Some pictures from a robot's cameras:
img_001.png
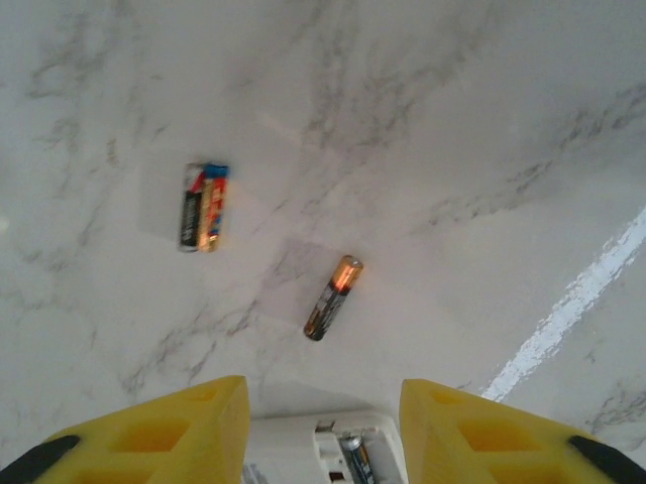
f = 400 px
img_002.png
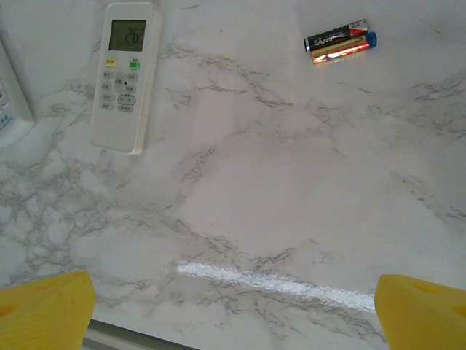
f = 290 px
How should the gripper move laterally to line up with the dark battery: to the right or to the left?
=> right
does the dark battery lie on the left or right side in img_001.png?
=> left
